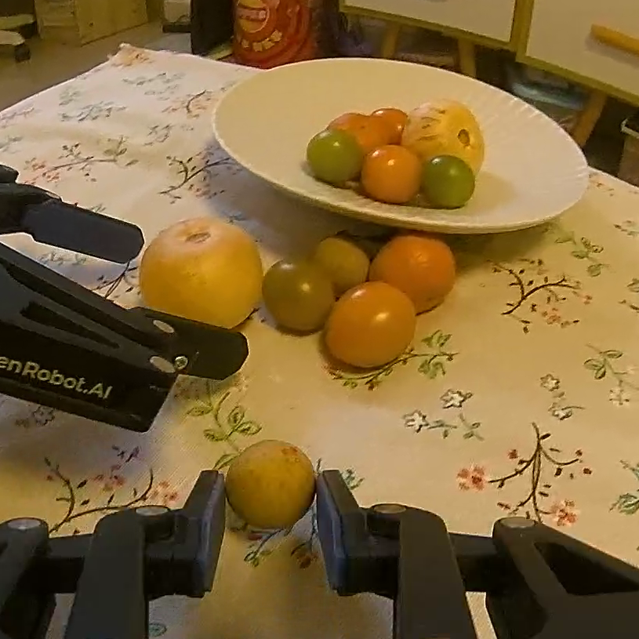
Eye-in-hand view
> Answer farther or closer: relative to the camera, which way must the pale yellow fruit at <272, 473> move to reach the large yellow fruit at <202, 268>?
farther
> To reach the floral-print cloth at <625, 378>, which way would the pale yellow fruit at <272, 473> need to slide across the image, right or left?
right
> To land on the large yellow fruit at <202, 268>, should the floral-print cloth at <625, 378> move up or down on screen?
up
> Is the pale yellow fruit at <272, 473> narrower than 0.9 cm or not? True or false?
false
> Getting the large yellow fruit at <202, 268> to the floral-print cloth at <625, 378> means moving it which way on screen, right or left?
right
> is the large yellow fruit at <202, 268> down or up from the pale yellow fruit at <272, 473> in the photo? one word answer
up
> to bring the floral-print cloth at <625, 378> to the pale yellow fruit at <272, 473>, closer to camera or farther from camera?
closer
